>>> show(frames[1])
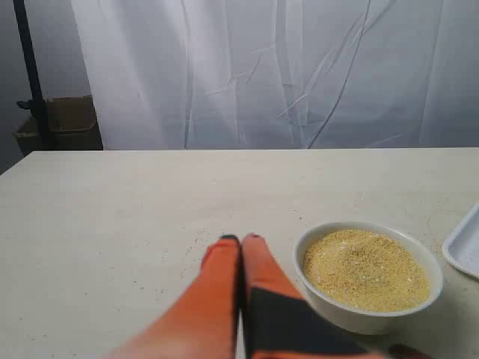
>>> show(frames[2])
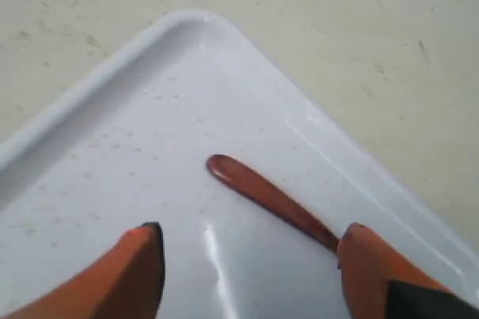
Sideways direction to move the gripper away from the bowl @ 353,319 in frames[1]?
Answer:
left
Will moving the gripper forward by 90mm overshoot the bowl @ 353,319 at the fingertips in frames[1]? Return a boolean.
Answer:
false
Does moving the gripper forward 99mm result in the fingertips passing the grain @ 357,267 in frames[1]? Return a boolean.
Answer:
false
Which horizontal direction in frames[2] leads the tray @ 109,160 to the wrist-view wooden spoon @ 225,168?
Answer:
right
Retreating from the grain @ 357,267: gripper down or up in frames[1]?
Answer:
up
